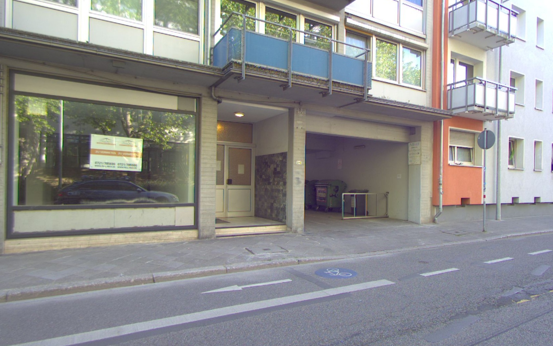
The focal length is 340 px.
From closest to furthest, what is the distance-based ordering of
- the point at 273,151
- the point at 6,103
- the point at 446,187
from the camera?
the point at 6,103
the point at 273,151
the point at 446,187

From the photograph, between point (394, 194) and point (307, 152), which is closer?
point (394, 194)

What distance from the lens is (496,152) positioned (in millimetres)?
13580

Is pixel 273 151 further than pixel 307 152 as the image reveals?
No

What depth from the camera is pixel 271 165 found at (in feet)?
33.9

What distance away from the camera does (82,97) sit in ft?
23.8

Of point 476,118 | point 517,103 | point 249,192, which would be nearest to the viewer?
point 249,192

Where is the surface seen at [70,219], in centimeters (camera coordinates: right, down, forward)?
(-418, 91, 709)

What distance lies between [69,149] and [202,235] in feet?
48.1

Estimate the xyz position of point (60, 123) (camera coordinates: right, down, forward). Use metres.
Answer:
(-8.21, -1.79, 13.39)

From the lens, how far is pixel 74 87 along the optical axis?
716 cm

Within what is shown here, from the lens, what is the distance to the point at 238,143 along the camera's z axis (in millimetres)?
11349

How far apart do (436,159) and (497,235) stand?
3.21 meters

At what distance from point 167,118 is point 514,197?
48.4 feet

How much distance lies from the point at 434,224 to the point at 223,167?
24.0ft

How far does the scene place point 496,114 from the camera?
12471mm

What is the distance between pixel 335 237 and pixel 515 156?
11.4 metres

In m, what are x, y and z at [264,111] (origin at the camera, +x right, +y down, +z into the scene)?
(-0.34, -1.76, 10.20)

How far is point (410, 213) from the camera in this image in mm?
12162

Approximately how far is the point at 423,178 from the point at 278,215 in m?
5.75

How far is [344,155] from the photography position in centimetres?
1584

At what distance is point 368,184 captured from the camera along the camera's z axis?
14380 millimetres
